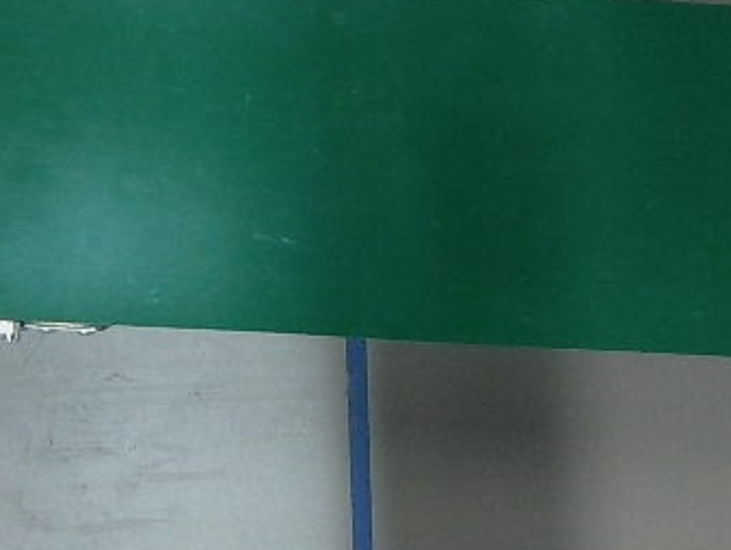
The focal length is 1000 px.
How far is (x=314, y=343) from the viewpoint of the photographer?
0.50 m

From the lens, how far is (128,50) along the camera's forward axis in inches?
15.95

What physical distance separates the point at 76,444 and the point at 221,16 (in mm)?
226

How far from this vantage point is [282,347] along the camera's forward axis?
1.629 ft

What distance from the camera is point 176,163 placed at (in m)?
0.41

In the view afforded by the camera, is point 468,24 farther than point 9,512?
No

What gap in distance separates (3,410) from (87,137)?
164 millimetres

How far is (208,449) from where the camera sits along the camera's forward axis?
0.50m

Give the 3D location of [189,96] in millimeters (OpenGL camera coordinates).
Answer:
(-72, 73, -408)

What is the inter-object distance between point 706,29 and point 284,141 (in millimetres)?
184

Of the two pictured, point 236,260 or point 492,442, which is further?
point 492,442

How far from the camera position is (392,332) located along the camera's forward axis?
0.42 metres

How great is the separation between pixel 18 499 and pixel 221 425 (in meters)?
0.11

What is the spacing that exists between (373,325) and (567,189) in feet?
0.33

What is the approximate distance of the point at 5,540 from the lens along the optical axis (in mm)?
498

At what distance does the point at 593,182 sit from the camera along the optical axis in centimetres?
42.1

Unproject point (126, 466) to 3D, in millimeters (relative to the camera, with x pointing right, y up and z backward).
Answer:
(-119, -95, -497)

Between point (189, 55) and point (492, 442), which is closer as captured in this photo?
point (189, 55)

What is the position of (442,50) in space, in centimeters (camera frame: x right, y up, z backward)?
(3.2, 9.3, -41.3)

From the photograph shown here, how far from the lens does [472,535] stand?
50.7cm

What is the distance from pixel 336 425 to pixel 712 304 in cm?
18.8
